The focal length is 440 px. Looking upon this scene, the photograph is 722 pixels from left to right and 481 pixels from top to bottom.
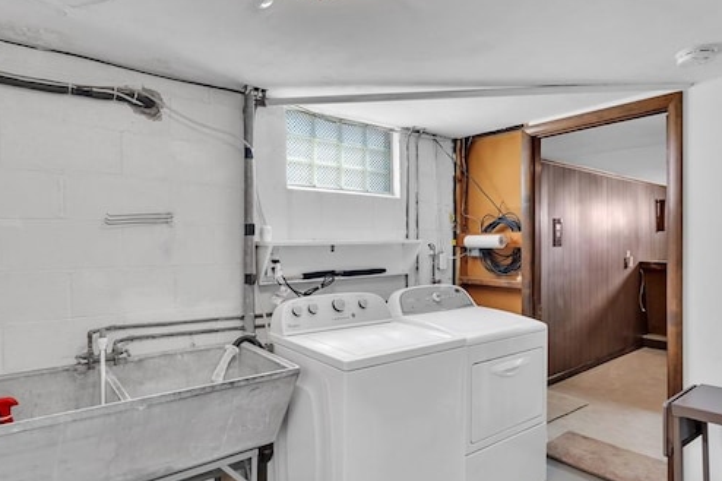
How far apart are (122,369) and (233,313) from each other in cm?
58

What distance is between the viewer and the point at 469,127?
322cm

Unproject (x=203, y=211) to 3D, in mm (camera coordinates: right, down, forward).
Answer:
(-813, -151, 2354)

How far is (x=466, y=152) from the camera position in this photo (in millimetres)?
3599

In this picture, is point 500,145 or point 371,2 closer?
point 371,2

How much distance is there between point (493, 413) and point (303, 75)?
1940mm

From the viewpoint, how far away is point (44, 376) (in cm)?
190

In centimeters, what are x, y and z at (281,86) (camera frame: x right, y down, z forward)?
(-41, -80, 236)

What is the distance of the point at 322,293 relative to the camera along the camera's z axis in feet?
9.06

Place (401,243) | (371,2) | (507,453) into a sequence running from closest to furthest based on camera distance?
(371,2), (507,453), (401,243)

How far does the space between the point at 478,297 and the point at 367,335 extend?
159cm

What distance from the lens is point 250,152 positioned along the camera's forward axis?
2.44 meters

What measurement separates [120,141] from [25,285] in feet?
2.42

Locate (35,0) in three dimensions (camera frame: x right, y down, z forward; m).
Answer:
(-1.07, -0.79, 1.53)

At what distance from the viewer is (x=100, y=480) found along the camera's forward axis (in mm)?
1588

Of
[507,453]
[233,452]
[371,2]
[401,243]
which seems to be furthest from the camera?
[401,243]

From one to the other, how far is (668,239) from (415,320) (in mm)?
1449

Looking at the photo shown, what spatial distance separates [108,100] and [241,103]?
0.64 m

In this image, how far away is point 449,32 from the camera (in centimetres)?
169

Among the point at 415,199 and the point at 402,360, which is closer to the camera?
the point at 402,360

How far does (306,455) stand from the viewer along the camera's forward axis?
200 centimetres

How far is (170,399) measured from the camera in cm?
163
